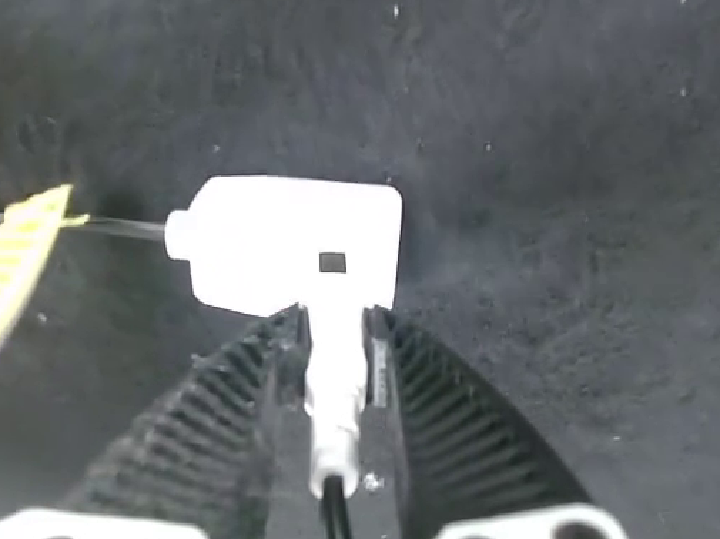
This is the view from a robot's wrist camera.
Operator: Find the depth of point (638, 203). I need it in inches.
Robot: The camera is separated from point (638, 203) by 6.0 in.
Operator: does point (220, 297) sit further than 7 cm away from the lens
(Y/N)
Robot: Y
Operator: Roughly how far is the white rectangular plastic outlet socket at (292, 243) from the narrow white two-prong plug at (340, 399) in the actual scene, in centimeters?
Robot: The real-world distance between the white rectangular plastic outlet socket at (292, 243) and the narrow white two-prong plug at (340, 399) is approximately 4.1 cm.
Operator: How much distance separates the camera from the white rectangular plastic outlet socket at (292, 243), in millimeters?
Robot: The white rectangular plastic outlet socket at (292, 243) has a depth from the camera of 146 mm.
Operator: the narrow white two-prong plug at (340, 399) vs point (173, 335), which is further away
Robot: As for the narrow white two-prong plug at (340, 399) and point (173, 335), the farther away is point (173, 335).
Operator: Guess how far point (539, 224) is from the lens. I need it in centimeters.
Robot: Seen from the camera, point (539, 224) lies at a depth of 15.8 cm.
